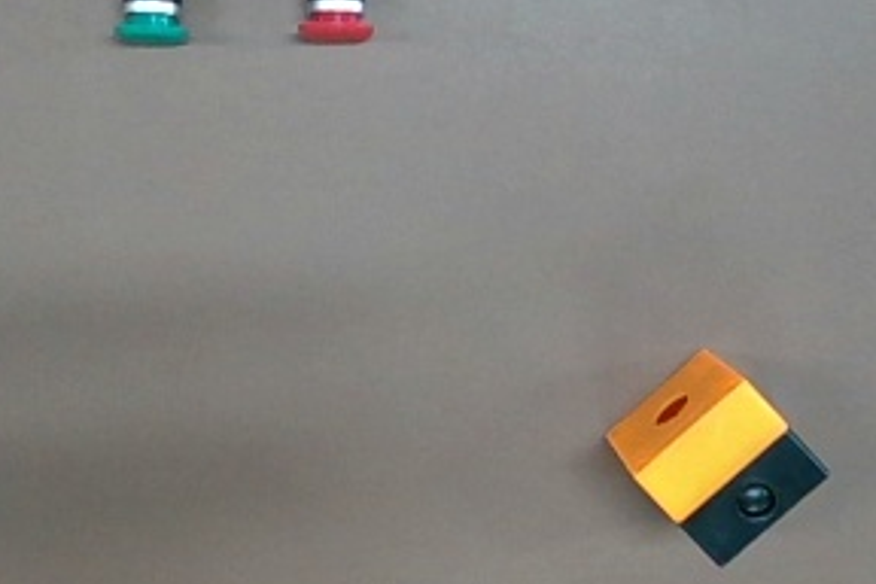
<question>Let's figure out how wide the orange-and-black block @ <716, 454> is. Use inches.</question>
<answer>approximately 3.4 inches</answer>
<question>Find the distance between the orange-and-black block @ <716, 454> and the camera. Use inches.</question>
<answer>approximately 22.3 inches</answer>
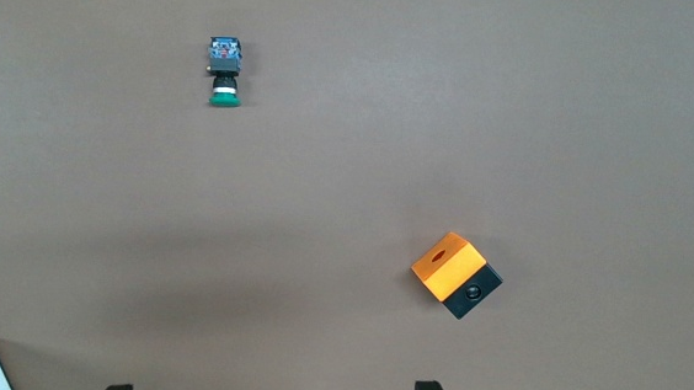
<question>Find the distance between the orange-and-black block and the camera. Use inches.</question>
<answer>approximately 22.0 inches</answer>
